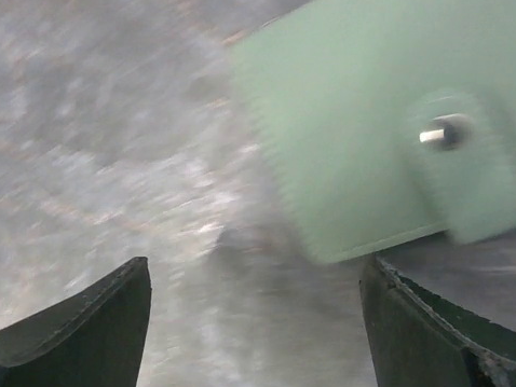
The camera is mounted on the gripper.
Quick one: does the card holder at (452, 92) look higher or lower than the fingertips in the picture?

Higher.

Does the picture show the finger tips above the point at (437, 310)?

Yes.

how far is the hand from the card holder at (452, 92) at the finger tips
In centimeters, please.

Approximately 7.9 cm.

